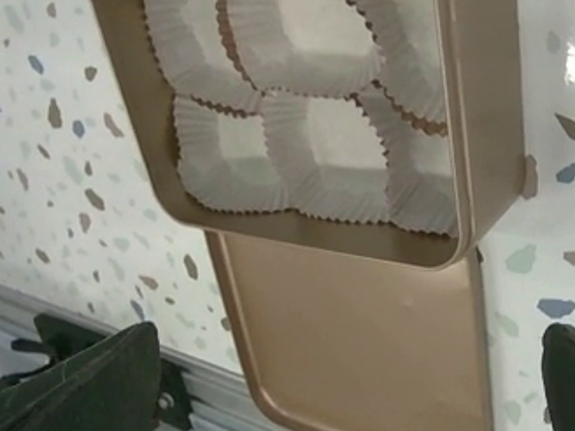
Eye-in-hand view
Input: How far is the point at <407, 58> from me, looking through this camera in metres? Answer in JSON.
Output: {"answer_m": 0.281}
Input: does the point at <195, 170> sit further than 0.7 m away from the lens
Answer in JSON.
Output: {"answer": false}
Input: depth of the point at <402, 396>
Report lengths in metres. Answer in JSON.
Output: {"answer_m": 0.409}
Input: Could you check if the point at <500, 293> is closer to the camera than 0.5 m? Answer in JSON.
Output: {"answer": true}
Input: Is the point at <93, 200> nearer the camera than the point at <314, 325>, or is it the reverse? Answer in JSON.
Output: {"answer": "point at <314, 325>"}
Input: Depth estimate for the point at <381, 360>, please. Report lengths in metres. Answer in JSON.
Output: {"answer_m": 0.406}
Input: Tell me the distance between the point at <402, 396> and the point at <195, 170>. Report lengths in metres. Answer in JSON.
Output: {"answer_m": 0.181}
